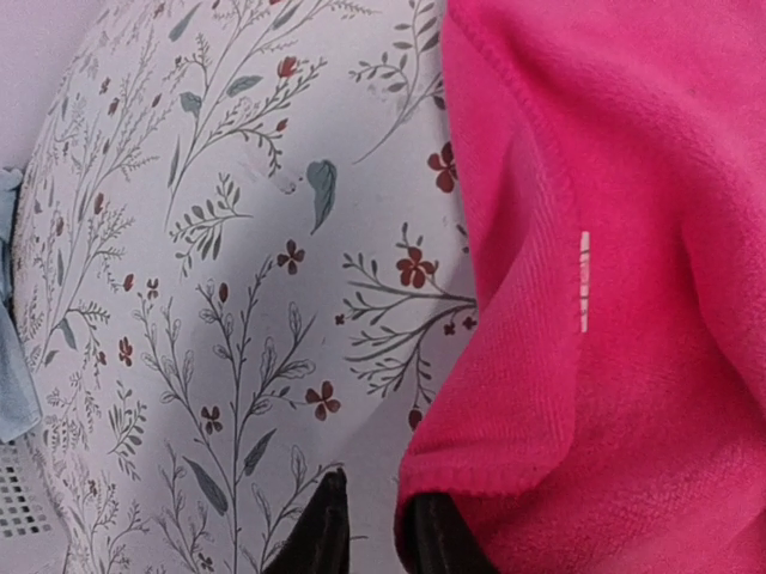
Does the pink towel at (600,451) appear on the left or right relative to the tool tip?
right

